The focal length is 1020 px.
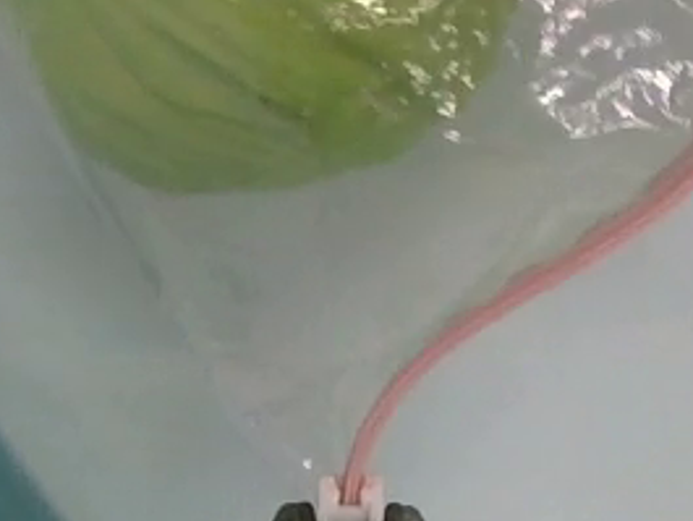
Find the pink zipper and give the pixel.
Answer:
(683, 187)

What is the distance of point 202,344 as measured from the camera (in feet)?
0.861

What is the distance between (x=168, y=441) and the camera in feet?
0.904

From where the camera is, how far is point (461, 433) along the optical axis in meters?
0.269

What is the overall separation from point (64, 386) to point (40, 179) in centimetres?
5.6

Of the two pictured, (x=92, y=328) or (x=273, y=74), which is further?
(x=92, y=328)

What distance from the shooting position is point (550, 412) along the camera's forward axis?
0.267 metres

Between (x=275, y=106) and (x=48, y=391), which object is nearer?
(x=275, y=106)

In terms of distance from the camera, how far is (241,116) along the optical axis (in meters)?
0.201

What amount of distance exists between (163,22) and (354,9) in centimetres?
3.5

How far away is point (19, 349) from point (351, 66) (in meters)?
0.135

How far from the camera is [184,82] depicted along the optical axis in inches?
7.77

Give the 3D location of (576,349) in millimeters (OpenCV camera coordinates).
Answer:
(60, 23, 268)

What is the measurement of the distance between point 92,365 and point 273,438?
0.055 meters

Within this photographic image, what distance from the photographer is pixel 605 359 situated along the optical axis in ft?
0.876

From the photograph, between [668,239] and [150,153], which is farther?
[668,239]

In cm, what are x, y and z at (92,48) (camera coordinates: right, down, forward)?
(-4.7, -3.9, 19.8)

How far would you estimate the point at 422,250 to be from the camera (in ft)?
0.800
